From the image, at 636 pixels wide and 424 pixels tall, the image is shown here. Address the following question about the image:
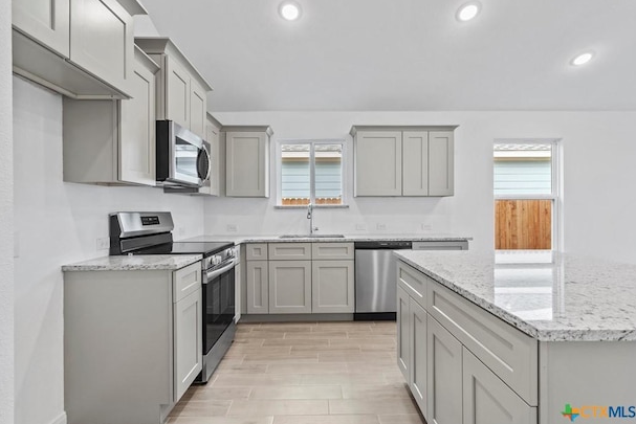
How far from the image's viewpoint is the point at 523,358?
3.17 ft

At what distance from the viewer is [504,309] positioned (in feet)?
3.44

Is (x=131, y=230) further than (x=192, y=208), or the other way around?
(x=192, y=208)

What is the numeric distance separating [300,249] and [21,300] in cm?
251

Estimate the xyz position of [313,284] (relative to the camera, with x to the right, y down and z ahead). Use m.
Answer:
(-0.05, 0.78, 3.94)

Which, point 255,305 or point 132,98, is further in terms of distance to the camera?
point 255,305

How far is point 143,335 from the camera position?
2.05 m

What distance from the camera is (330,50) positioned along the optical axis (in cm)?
371

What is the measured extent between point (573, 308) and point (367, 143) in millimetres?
3383

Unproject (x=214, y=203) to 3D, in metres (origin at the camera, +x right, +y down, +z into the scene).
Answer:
(-1.30, -0.11, 4.59)

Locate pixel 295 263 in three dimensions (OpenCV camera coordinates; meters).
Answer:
(-0.24, 0.55, 3.93)

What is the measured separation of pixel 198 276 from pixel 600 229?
4907 millimetres

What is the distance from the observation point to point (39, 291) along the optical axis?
185 centimetres

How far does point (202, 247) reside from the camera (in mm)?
2861

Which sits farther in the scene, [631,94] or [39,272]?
[631,94]

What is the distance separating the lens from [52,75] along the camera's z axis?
1.68 meters

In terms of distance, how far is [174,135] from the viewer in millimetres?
2501

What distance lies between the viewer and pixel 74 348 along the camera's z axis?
79.7 inches

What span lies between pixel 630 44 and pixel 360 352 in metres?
4.15

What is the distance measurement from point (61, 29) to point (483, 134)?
4486mm

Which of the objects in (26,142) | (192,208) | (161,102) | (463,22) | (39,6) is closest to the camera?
(39,6)

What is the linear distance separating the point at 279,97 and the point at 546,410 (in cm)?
404

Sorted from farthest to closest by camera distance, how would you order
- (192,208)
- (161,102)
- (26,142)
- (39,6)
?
(192,208), (161,102), (26,142), (39,6)
